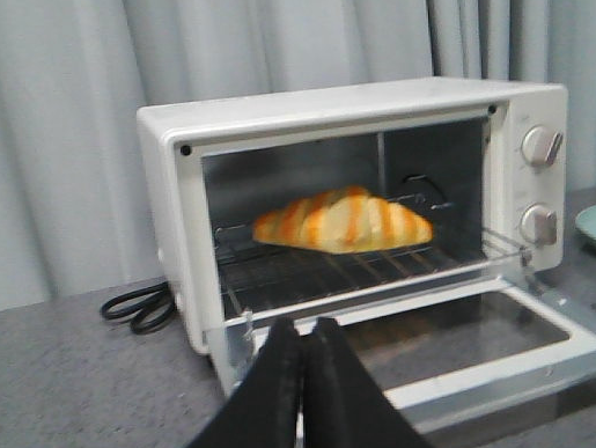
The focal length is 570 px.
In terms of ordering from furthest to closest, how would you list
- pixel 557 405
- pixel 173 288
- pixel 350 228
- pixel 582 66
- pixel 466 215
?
pixel 582 66, pixel 466 215, pixel 173 288, pixel 350 228, pixel 557 405

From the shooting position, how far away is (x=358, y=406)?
81 mm

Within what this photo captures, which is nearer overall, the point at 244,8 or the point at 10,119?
the point at 10,119

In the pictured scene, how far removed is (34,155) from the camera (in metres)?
0.60

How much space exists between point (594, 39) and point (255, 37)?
1.716 feet

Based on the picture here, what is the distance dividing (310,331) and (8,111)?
576 mm

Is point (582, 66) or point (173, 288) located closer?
point (173, 288)

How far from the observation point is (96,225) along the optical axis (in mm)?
647

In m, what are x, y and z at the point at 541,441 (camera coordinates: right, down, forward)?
(0.155, 0.138, 0.372)

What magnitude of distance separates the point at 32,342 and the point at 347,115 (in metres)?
0.37

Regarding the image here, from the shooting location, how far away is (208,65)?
0.61 meters

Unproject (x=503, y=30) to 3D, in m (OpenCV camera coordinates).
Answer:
(0.288, -0.270, 0.788)

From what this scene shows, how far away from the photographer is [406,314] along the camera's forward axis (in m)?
0.54

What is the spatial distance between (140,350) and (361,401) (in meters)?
0.47

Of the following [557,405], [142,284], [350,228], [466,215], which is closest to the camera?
[557,405]

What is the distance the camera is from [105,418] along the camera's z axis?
435mm

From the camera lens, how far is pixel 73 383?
1.584 ft

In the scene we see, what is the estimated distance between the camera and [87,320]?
0.59 m

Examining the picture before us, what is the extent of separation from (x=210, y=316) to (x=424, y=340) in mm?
184

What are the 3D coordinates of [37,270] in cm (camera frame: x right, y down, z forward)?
(-28.9, 5.1, 64.4)

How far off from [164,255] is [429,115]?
0.899 feet

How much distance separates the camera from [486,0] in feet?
2.53

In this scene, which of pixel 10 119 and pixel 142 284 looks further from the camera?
pixel 142 284
